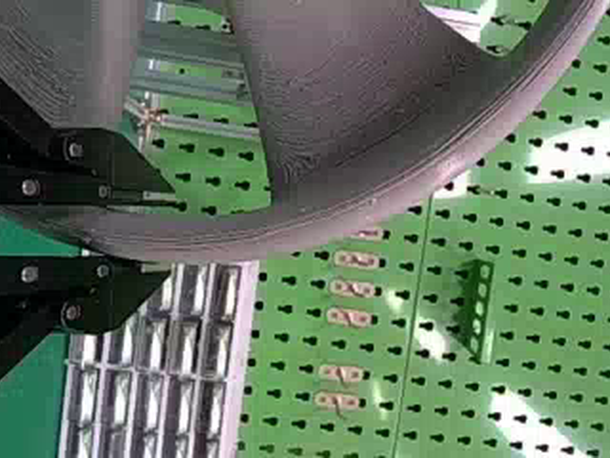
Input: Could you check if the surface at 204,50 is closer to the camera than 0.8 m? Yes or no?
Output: yes
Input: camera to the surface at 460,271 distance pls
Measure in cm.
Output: The depth is 70.8 cm.
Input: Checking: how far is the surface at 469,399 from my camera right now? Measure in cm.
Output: Roughly 71.2 cm.
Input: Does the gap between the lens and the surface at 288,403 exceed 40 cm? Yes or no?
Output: yes
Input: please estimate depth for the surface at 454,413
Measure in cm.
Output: 71.3 cm or so.
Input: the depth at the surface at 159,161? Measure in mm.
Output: I'd estimate 711 mm.
